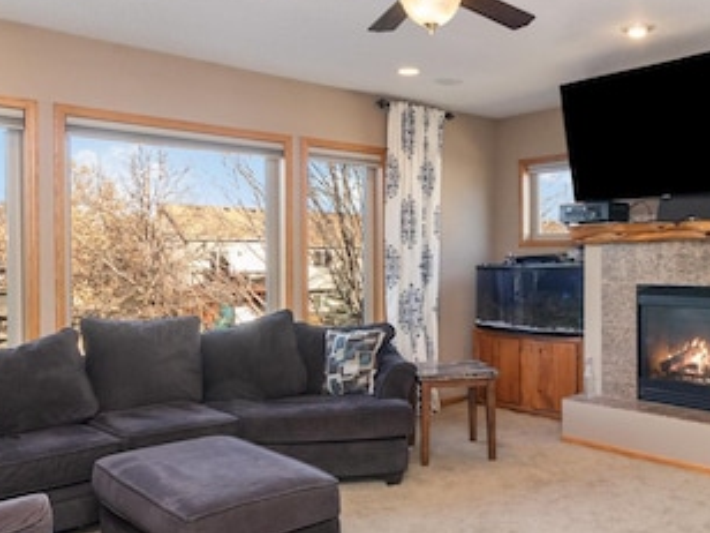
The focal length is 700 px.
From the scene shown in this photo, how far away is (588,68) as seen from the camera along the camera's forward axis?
15.0 ft

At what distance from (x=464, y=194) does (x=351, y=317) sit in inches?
59.8

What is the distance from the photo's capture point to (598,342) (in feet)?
16.1

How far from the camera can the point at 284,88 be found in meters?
5.09

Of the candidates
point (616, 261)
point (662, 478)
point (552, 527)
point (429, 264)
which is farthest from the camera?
point (429, 264)

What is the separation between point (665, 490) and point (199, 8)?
3573mm

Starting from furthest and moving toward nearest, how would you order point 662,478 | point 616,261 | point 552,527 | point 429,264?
point 429,264 > point 616,261 > point 662,478 > point 552,527

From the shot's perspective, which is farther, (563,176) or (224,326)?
(563,176)

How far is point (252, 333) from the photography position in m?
4.46

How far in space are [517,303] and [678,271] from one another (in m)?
1.60

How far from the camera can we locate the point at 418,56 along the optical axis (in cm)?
443

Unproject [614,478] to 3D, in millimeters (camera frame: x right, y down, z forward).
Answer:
(1520, 1240, 3905)

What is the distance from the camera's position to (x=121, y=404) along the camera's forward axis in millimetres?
3962

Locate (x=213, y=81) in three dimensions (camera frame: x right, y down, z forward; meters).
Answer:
(-0.91, -1.22, 4.78)

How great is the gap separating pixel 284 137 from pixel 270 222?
0.62 m

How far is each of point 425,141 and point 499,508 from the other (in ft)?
10.4

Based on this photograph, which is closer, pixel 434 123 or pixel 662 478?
pixel 662 478

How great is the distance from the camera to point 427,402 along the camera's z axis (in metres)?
4.32

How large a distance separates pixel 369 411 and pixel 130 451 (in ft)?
4.14

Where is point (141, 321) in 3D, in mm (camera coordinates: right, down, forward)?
(-1208, 322, 4242)

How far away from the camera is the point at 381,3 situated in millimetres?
3538

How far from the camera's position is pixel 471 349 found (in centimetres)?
624

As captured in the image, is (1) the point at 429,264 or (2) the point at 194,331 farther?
(1) the point at 429,264
